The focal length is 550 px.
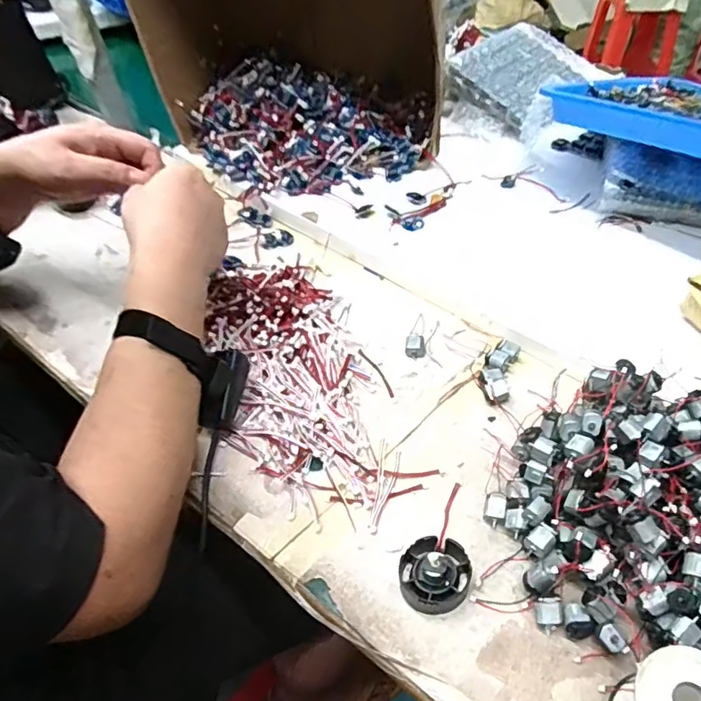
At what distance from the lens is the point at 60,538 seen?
36.7cm

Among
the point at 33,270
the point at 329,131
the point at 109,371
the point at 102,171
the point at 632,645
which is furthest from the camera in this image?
the point at 329,131

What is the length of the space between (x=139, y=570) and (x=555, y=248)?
0.561 meters

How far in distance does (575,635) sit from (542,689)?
45mm

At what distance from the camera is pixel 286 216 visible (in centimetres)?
75.7

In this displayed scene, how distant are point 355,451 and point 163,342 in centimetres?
17.3

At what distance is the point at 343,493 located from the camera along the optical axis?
0.460 m

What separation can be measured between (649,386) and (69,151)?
1.839 ft

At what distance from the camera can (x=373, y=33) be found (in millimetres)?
974

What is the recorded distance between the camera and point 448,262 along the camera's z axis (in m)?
0.680

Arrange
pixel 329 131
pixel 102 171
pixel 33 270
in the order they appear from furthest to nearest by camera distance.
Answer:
pixel 329 131
pixel 33 270
pixel 102 171

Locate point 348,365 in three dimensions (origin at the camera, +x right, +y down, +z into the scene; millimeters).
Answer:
(3, 20, 566)

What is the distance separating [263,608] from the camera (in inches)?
23.69

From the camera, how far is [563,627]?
1.156ft

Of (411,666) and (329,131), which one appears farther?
(329,131)

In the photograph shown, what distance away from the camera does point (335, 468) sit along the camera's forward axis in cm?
48.0

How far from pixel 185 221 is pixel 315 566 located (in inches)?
11.74

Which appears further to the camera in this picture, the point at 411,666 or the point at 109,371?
the point at 109,371

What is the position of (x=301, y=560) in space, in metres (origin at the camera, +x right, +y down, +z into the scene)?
(-0.037, 0.166, 0.422)

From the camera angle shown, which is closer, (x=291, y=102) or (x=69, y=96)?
(x=291, y=102)

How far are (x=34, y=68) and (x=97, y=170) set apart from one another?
574 mm

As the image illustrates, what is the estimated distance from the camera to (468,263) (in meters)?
0.679

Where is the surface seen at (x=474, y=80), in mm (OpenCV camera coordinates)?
(194, -387, 881)
